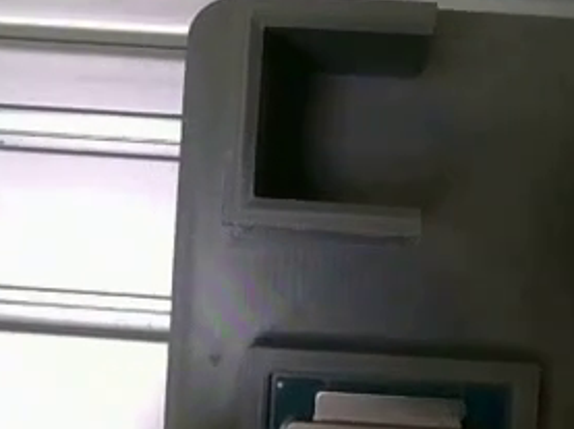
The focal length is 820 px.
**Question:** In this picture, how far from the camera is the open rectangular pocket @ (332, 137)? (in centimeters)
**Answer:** Close to 17.1 cm.

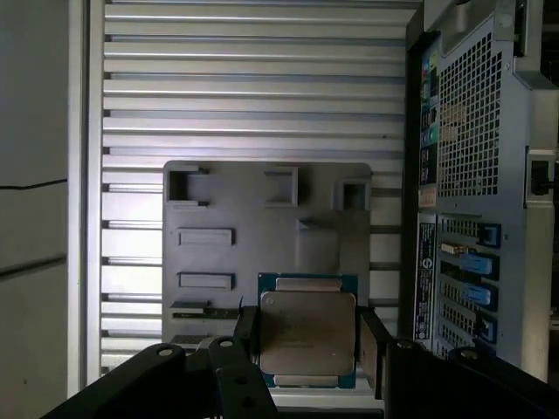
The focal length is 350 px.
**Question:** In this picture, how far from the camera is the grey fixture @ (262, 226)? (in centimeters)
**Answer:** Close to 36.2 cm.

